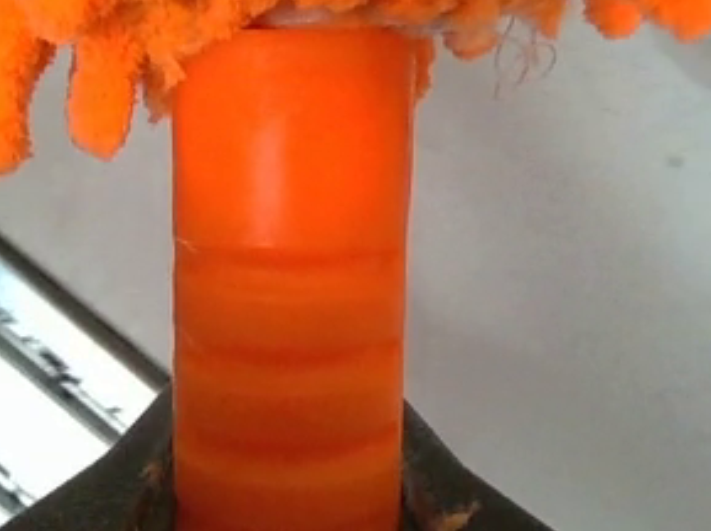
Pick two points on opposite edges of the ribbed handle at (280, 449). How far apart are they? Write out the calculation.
Actual size ≈ 2.3 cm
Endpoints: (175, 449), (399, 449)
Size in the image = 399 - 175 = 224 px
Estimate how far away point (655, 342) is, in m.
0.25
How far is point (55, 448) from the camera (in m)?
0.25
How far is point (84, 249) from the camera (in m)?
0.25
